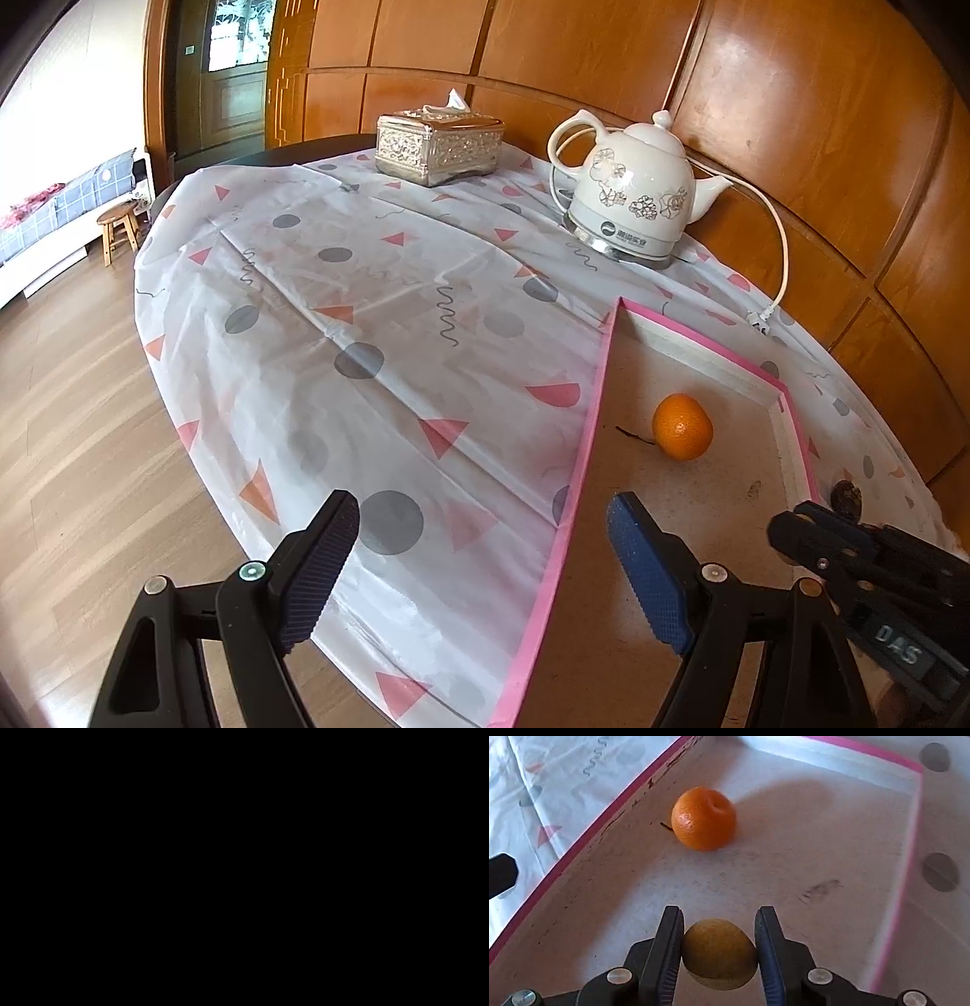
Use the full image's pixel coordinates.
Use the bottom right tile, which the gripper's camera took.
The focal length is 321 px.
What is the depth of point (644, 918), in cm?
18.2
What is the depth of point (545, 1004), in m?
0.067
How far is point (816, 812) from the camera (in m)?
0.215
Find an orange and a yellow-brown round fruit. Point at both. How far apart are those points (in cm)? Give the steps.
Orange: pixel (703, 818), depth ~ 18.4 cm
Yellow-brown round fruit: pixel (720, 954), depth ~ 10.3 cm
Difference across the image ~ 4.9 cm
Depth difference = 18.4 - 10.3 = 8.1 cm
Total distance = sqrt(difference across the image**2 + depth difference**2) = sqrt(4.9**2 + 8.1**2) = 9.5 cm
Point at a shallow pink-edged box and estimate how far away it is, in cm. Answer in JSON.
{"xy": [642, 790], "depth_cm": 22.8}
